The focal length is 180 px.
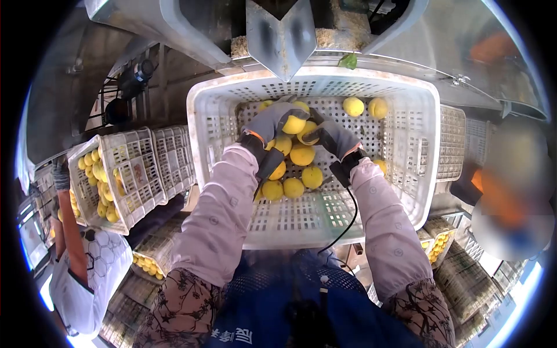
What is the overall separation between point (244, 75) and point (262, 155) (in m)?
0.159

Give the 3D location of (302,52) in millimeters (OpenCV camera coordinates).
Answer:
(20, -155, 178)

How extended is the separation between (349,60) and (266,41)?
126 mm

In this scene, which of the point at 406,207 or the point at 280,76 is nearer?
the point at 280,76

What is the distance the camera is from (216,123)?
1.306 feet

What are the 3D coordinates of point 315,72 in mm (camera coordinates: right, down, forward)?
(50, -182, 263)

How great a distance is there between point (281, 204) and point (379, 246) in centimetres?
34.0

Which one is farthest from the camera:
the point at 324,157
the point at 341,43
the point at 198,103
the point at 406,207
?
the point at 324,157

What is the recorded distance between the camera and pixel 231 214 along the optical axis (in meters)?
0.266

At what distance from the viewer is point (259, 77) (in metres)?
0.270

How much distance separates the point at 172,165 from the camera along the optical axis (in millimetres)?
737

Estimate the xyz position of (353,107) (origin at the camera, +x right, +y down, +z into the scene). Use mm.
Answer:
(200, -213, 477)

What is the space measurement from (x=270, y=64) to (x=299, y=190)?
0.419 meters

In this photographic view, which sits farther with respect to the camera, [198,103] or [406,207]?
[406,207]

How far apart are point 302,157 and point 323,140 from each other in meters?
0.104

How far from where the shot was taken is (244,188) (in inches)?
11.92

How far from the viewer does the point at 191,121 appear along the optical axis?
29.4cm

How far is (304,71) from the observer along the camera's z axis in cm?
26.4

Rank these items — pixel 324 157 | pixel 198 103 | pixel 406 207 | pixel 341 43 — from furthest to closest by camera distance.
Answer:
pixel 324 157 → pixel 406 207 → pixel 198 103 → pixel 341 43

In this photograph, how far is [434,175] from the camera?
0.314 metres

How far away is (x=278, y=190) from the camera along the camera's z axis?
21.52 inches

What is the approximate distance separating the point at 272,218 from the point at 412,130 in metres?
0.459
